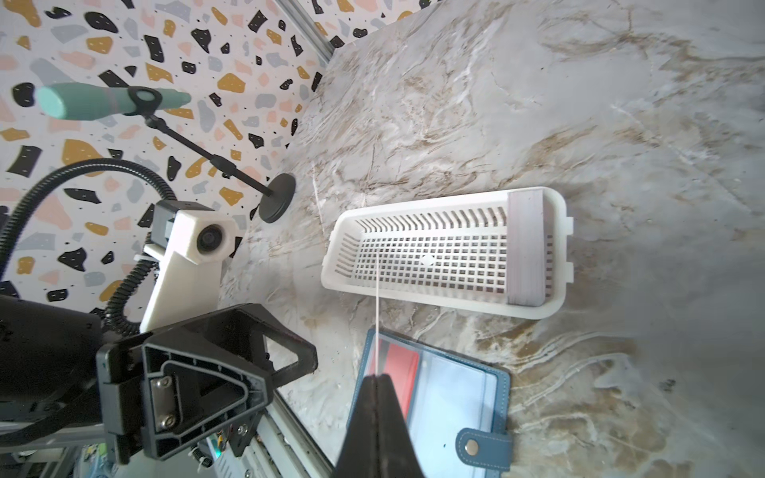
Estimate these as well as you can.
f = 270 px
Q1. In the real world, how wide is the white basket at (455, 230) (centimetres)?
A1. 11 cm

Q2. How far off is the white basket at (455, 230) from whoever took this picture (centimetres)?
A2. 31 cm

